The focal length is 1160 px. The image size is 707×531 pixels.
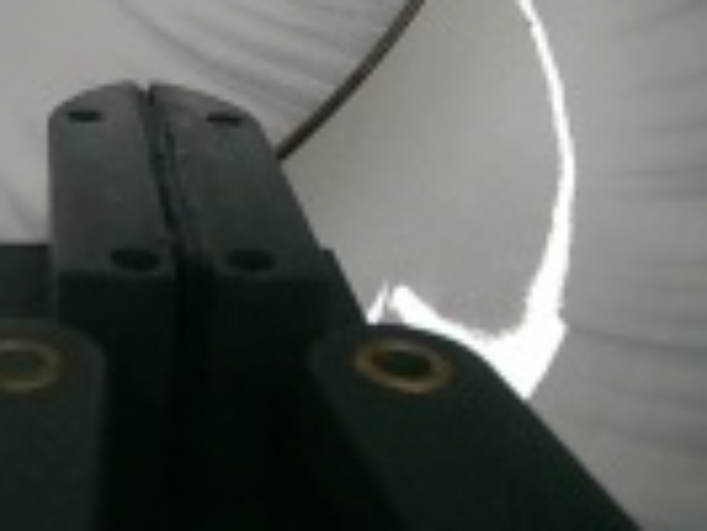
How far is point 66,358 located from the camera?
6.8 centimetres

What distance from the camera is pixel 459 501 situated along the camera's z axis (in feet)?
0.203

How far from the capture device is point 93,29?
13.1 centimetres

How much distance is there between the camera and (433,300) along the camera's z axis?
5.76 inches

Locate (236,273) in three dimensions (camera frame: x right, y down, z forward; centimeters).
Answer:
(-0.8, 0.1, 7.4)

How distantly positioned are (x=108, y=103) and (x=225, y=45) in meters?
0.035

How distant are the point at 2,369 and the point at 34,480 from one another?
0.010 m

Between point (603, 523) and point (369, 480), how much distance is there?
1.1cm

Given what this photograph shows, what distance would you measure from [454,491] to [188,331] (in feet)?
0.075

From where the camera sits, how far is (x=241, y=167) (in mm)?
88

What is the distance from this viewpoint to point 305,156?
0.433 feet

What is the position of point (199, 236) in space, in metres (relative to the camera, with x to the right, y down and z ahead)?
(-0.010, -0.002, 0.078)

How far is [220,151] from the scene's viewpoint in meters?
0.091

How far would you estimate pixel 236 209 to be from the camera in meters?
0.082

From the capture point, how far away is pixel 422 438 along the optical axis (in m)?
0.066

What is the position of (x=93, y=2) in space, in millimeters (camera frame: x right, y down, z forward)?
(-30, -31, 133)
